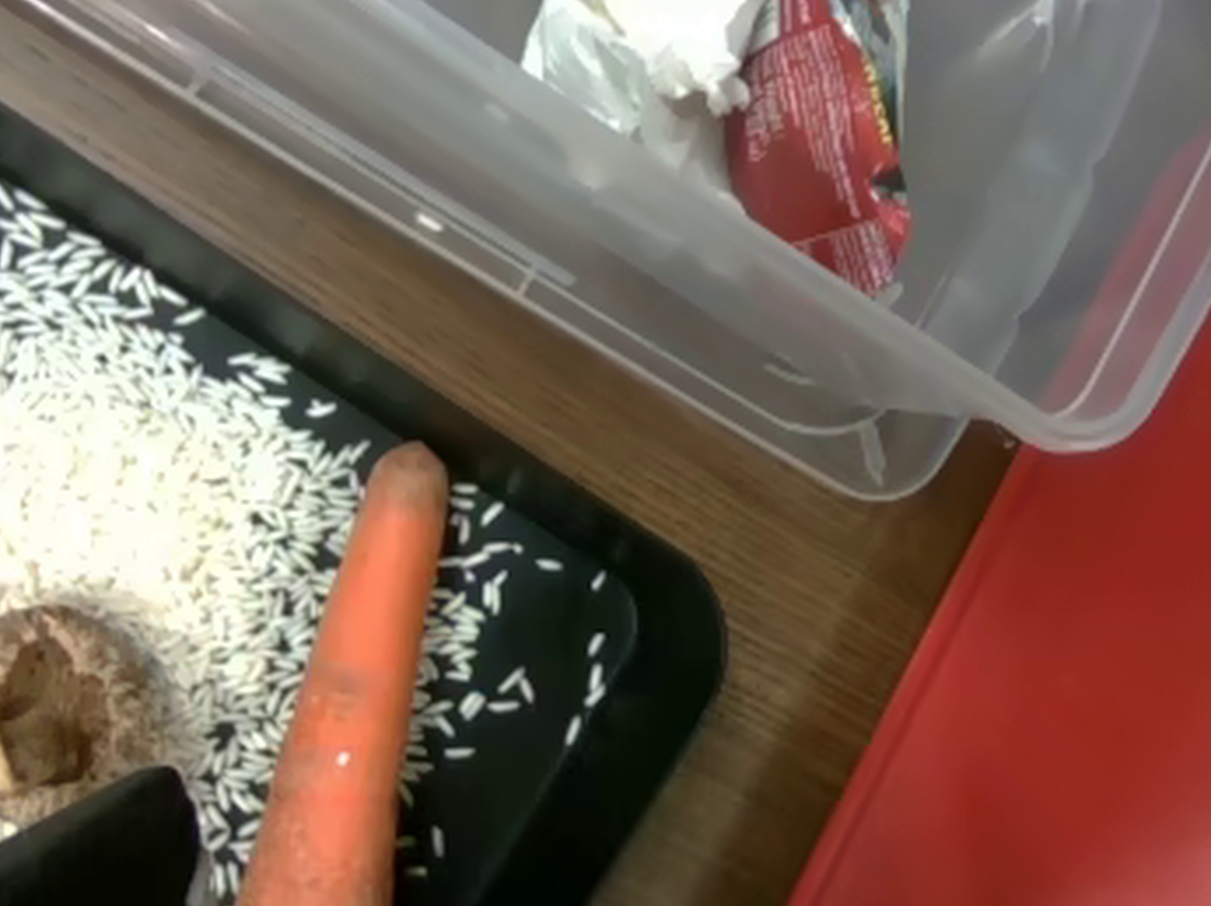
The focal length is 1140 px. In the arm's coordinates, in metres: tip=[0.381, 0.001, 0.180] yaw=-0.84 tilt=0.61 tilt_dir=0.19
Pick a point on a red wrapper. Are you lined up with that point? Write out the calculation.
Red wrapper: pixel (778, 5)
Going straight down, the gripper lands at: (489, 609)
Offset right in the picture ≈ 0.052 m
Offset up in the picture ≈ 0.133 m
Picture right, in the arm's axes = (cos(yaw), sin(yaw)) = (cos(-0.84), sin(-0.84)) = (0.667, -0.745)
Picture up, in the arm's axes = (-sin(yaw), cos(yaw)) = (0.745, 0.667)
Move = offset right × picture right + offset up × picture up = 0.052 × (0.667, -0.745) + 0.133 × (0.745, 0.667) = (0.134, 0.050) m
Goal = tip + move = (0.381, 0.001) + (0.134, 0.050) = (0.515, 0.051) m
Length of the move = √(0.134² + 0.050²) = 0.143 m
Lined up (within 0.02 m)? 0.143 ≥ 0.02, so no
